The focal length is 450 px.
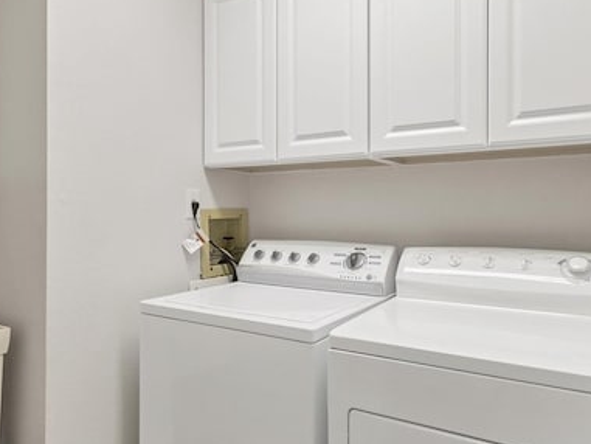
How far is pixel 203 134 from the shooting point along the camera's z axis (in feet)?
6.69

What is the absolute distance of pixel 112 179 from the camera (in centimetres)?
165

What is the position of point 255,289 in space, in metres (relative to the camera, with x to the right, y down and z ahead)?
(-0.17, 0.28, 1.86)

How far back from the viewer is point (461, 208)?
1.80 meters

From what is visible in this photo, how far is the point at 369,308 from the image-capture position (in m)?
1.52

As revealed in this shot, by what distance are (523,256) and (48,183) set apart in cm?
157

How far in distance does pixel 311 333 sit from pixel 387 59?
3.27 feet

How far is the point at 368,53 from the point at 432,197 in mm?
632

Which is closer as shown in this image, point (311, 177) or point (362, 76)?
point (362, 76)

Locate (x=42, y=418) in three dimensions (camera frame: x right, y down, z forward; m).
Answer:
(-0.82, 0.64, 1.45)

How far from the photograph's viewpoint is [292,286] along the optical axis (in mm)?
1893

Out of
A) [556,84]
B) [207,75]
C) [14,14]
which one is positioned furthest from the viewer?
[207,75]

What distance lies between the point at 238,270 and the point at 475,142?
1155mm

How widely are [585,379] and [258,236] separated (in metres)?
1.65

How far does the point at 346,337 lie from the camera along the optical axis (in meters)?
1.14

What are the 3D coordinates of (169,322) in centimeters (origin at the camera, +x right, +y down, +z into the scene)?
(-41, 33, 147)

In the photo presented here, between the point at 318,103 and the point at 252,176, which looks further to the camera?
the point at 252,176

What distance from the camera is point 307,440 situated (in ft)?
3.85

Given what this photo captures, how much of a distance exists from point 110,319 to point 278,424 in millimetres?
780

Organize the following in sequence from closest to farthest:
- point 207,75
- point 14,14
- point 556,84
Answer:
point 556,84, point 14,14, point 207,75

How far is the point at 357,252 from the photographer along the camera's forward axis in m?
1.81

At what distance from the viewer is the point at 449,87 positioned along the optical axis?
1.49 metres

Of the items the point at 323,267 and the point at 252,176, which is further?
the point at 252,176
